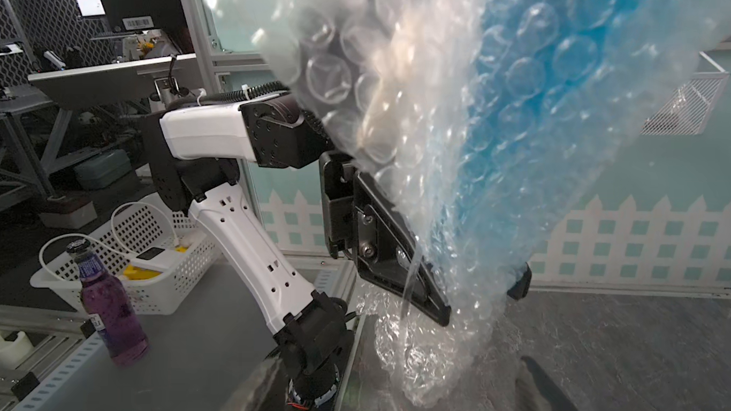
Measure longest side of the purple bottle.
Answer: It's about 21.1 cm long.
What is the depth value of the purple bottle?
Answer: It's 58.0 cm away.
